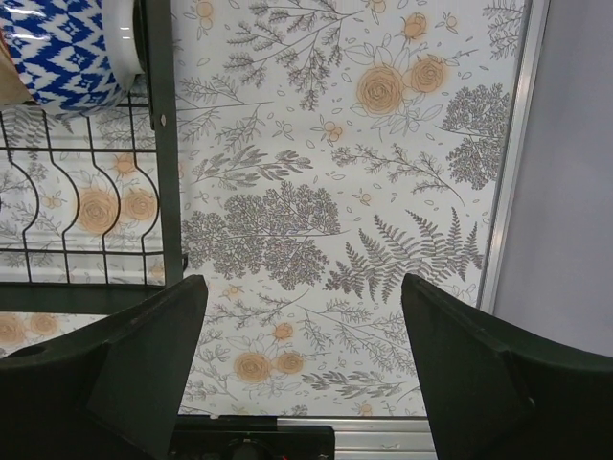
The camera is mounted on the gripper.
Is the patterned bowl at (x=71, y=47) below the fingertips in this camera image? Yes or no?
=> no
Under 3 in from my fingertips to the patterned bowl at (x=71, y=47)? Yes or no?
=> no
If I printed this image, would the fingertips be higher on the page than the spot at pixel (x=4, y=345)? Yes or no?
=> yes
